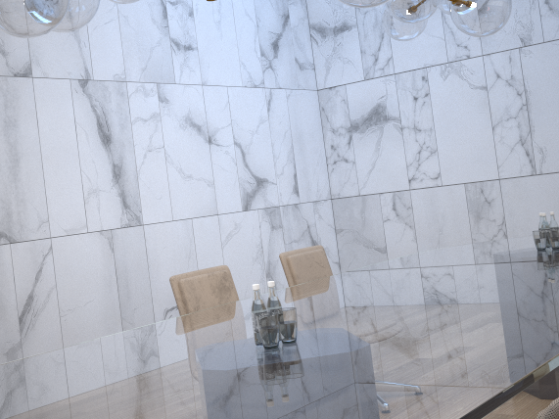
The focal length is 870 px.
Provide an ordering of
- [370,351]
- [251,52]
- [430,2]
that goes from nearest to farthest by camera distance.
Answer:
[370,351], [430,2], [251,52]

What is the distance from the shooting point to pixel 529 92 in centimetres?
844

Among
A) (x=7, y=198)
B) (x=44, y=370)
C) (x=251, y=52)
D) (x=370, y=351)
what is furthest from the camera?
(x=251, y=52)

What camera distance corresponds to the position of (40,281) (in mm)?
6547

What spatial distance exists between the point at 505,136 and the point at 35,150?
4.58m

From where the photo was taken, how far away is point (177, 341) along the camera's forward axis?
11.2ft

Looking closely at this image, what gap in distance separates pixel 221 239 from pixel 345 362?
5.74m

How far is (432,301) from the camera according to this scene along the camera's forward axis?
3.66 metres

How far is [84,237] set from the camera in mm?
6928

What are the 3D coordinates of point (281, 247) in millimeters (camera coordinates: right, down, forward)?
(19, 387, 9031)

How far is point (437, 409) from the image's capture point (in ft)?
6.38

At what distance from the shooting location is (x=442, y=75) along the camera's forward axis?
8.95m

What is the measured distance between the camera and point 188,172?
314 inches

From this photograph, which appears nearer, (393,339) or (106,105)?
(393,339)

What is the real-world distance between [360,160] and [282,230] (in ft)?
4.18

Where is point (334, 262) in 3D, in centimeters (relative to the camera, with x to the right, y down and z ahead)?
(61, 59, 981)

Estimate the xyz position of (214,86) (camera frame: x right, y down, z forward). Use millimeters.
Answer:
(-630, -1198, 8400)

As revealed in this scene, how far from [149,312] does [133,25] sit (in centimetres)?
251

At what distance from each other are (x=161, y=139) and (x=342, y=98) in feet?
8.85

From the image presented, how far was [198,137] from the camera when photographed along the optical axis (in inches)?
320

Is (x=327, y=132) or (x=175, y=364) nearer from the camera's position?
(x=175, y=364)

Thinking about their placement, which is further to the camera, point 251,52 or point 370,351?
point 251,52

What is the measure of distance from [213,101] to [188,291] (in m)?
3.98
